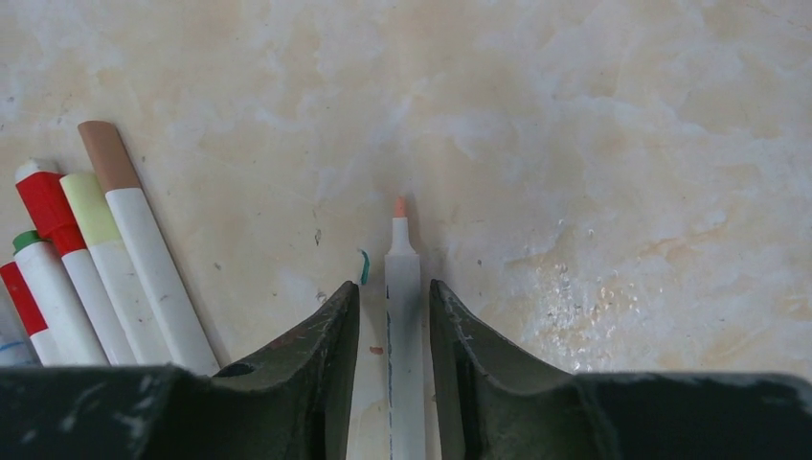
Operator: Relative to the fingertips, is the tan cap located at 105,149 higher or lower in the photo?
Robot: Higher.
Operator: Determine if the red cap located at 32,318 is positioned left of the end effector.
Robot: Yes.
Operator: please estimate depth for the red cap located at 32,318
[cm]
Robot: 15.8 centimetres.
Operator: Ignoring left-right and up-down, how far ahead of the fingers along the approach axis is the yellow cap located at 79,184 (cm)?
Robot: 3.9 centimetres.
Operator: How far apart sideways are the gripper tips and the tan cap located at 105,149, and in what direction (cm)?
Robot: Left 11.4 centimetres.
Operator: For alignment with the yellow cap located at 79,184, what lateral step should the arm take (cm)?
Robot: Left 12.5 centimetres.
